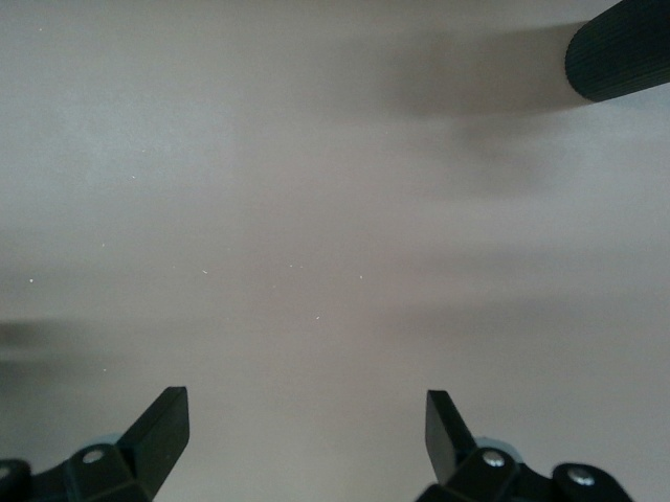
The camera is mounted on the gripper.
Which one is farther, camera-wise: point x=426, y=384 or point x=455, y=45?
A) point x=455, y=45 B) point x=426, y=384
B) point x=426, y=384
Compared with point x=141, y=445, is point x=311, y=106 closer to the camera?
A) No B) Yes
A) No
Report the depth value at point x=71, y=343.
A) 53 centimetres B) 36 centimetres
A) 53 centimetres
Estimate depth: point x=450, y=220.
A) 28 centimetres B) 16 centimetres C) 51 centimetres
C) 51 centimetres
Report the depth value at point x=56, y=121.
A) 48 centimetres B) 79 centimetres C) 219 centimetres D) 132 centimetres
A) 48 centimetres
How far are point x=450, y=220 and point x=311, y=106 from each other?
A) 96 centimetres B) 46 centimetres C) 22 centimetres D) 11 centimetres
C) 22 centimetres
